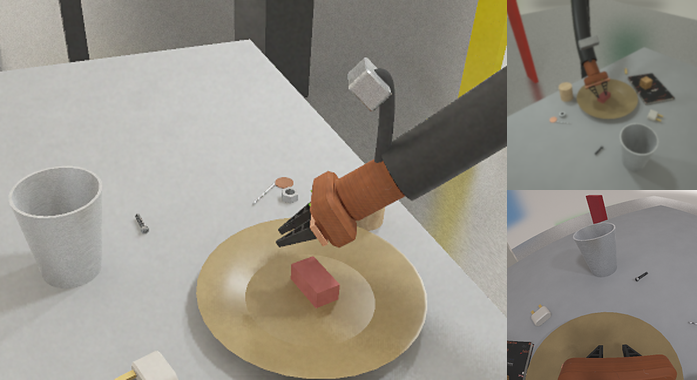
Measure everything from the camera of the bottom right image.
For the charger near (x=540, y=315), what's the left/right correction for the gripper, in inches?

left: 5.3in

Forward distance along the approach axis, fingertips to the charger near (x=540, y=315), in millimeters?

about 109mm

